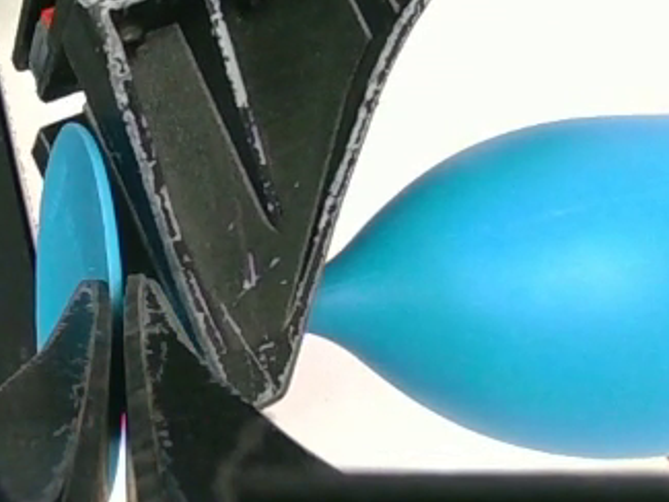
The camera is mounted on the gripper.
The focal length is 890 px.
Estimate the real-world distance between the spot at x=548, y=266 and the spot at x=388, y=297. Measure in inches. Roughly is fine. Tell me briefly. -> Around 1 in.
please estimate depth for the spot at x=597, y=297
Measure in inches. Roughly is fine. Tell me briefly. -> The depth is 6 in.
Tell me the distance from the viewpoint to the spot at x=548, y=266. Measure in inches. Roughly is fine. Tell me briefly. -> Its depth is about 6 in.
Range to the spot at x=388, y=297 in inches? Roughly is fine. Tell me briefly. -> The depth is 7 in.
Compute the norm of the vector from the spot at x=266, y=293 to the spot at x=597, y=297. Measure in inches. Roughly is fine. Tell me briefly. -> About 2 in, straight-line.
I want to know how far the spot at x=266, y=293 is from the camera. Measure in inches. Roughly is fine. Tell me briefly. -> The depth is 7 in.
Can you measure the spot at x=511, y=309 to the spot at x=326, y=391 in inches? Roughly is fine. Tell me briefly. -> Roughly 11 in in a straight line.
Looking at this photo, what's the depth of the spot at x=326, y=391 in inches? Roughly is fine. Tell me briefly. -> Roughly 17 in from the viewpoint.
